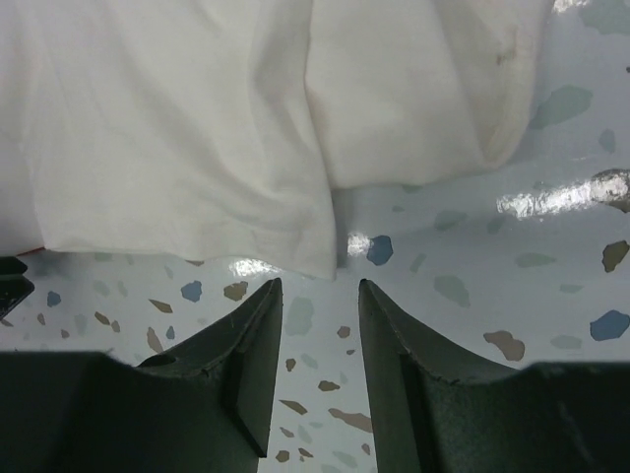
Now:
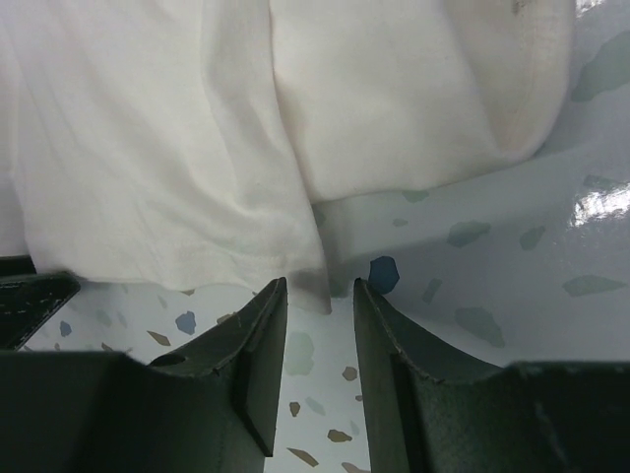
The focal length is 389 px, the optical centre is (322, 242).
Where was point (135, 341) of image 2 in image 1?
[134, 309]
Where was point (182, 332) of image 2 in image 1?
[186, 300]
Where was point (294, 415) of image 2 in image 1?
[289, 370]
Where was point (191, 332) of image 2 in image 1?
[196, 300]
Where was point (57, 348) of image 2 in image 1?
[41, 320]
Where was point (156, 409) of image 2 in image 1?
on the gripper
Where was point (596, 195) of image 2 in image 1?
[541, 196]
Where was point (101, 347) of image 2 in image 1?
[94, 316]
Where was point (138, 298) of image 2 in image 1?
[142, 268]
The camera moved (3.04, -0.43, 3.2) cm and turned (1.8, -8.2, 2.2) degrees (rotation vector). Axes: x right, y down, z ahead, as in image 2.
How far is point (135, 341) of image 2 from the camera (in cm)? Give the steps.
Match in image 1: (134, 309)
Lens distortion: small
Without the rotation = (134, 309) rotated by (-1.8, 8.2, -2.2) degrees = (200, 323)
Parallax in x = 200 - 135 = 65 px
Pixels from centre = 200 - 322 = -122 px
Depth = (focal length × move right - pixels from centre × move ahead) / parallax = (389 × 3.04 - (-122) × 3.2) / 65 = (1182.56 - (-390.4)) / 65 = 1572.96 / 65 = 24.2 cm
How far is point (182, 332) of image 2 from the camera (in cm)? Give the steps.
Match in image 1: (186, 300)
Lens distortion: small
Without the rotation = (186, 300) rotated by (-1.8, 8.2, -2.2) degrees = (248, 314)
Parallax in x = 248 - 182 = 66 px
Pixels from centre = 248 - 322 = -74 px
Depth = (focal length × move right - pixels from centre × move ahead) / parallax = (389 × 3.04 - (-74) × 3.2) / 66 = (1182.56 - (-236.8)) / 66 = 1419.36 / 66 = 21.5 cm
